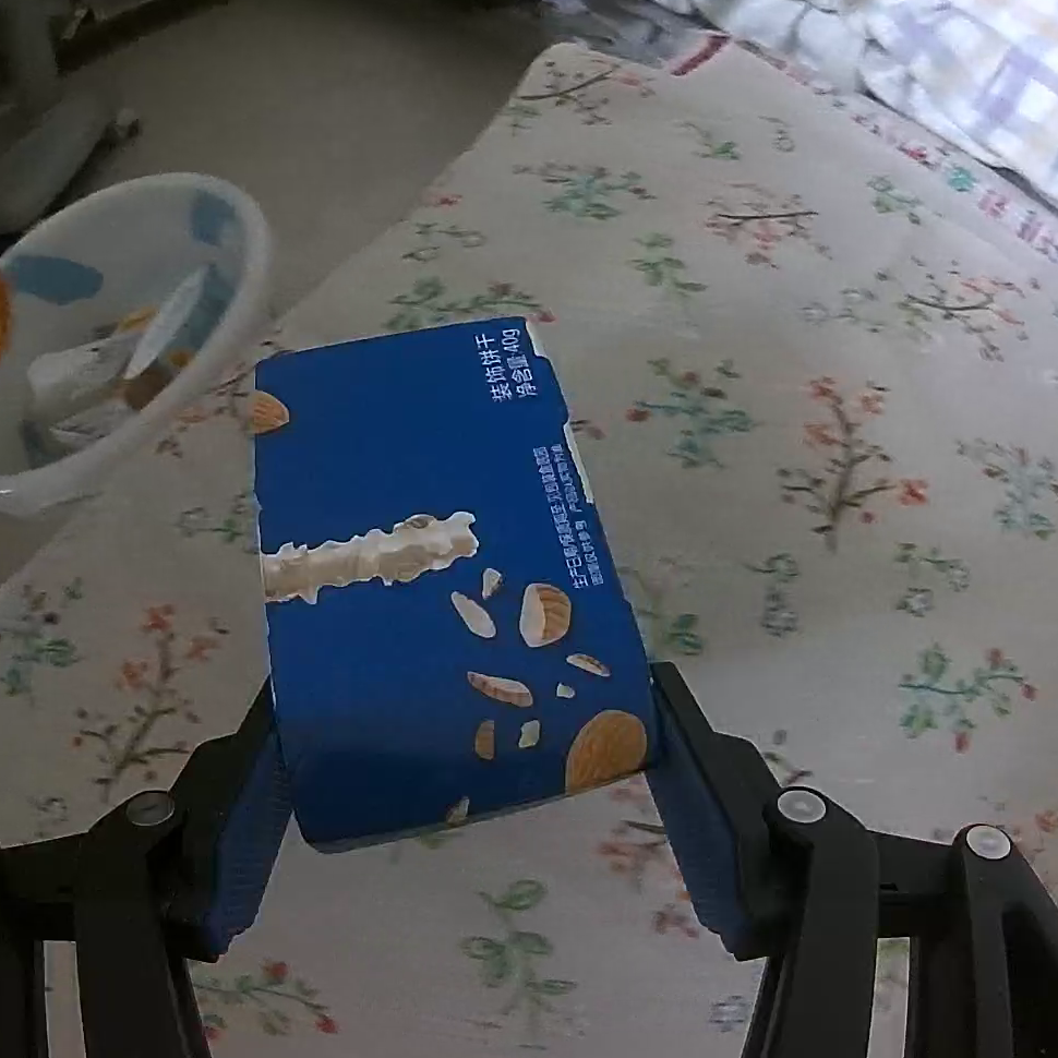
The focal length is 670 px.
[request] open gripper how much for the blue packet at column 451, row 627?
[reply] Looks like 5.8 cm.
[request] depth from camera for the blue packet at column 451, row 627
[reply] Its depth is about 10.6 cm.
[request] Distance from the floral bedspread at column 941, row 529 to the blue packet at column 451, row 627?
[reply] The distance is about 16.4 cm.
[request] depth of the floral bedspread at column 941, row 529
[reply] Roughly 17.4 cm from the viewpoint.
